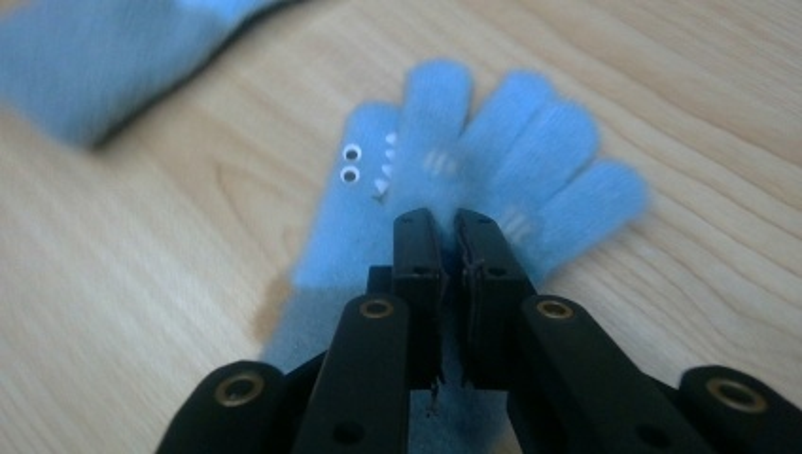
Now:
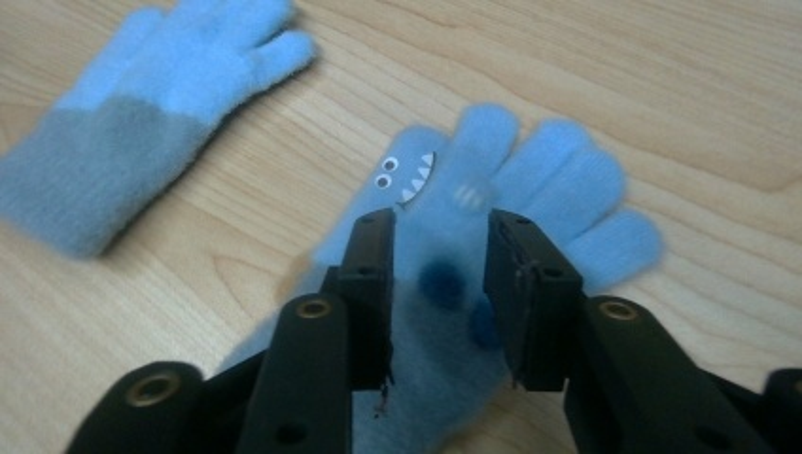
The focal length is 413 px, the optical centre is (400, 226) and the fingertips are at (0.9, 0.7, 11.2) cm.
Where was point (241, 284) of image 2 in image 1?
[244, 199]
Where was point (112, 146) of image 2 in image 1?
[120, 24]
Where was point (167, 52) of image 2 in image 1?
out of view
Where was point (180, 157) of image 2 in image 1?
[194, 52]
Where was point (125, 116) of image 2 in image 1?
[137, 1]
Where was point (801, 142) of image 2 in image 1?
out of view
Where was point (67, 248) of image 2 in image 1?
[55, 128]
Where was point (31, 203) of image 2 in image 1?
[21, 68]
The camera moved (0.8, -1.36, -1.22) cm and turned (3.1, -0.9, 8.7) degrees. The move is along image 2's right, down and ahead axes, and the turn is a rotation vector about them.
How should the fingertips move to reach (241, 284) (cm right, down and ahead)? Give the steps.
Same point in image 1: (244, 199)
Lens distortion: small
With the camera's turn undone = (244, 199) rotated by (-3.1, 0.9, -8.7) degrees = (251, 245)
Shift in y = 245 − 284 = -39 px
Pixels from centre = 245 − 226 = 19 px
Depth = (focal length × move down − pixels from centre × move ahead) / shift = (413 × (-1.36) − 19 × (-1.22)) / (-39) = (-561.68 − (-23.18)) / (-39) = -538.5 / (-39) = 13.8 cm
Right of the camera = (x − centre x) × depth / focal length = (241 − 400) × 13.8 / 413 = -5.3 cm
Down from the camera = (y − centre y) × depth / focal length = (284 − 226) × 13.8 / 413 = 1.9 cm
From the fingertips = (right, down, depth) − fingertips = (-5.3, 1.9, 13.8) − (0.9, 0.7, 11.2) = (-6.2, 1.2, 2.6) cm
Between the fingers? no
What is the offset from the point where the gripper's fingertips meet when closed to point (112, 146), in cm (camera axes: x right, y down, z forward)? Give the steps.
Same point in image 1: (120, 24)
Lens distortion: small
With the camera's turn undone = (120, 24) rotated by (-3.1, 0.9, -8.7) degrees = (111, 95)
Shift in y = 95 − 146 = -51 px
Pixels from centre = 95 − 226 = -131 px
Depth = (focal length × move down − pixels from centre × move ahead) / shift = (413 × (-1.36) − (-131) × (-1.22)) / (-51) = (-561.68 − 159.82) / (-51) = -721.5 / (-51) = 14.1 cm
Right of the camera = (x − centre x) × depth / focal length = (112 − 400) × 14.1 / 413 = -9.8 cm
Down from the camera = (y − centre y) × depth / focal length = (146 − 226) × 14.1 / 413 = -2.7 cm
From the fingertips = (right, down, depth) − fingertips = (-9.8, -2.7, 14.1) − (0.9, 0.7, 11.2) = (-10.7, -3.4, 2.9) cm
Between the fingers? no
